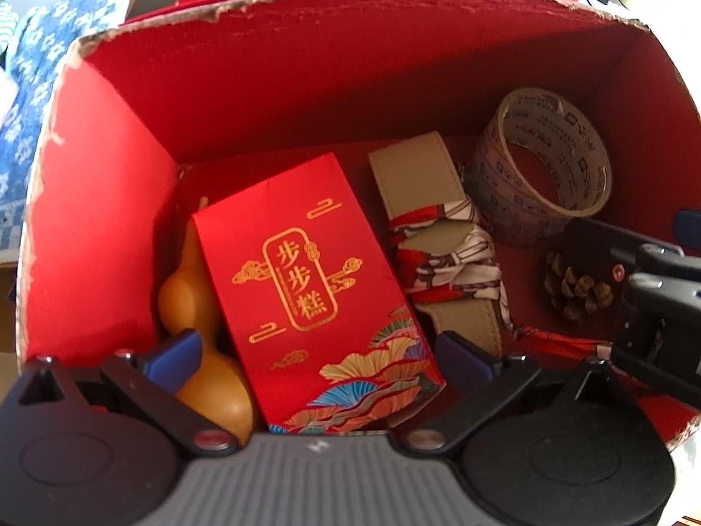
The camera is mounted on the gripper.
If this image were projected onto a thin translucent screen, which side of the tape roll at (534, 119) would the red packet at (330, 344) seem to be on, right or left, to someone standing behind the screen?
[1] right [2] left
1
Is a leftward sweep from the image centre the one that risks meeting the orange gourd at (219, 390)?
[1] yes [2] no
1
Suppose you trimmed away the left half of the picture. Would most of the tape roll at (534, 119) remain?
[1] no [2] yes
2
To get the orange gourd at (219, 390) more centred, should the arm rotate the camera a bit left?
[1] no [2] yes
2
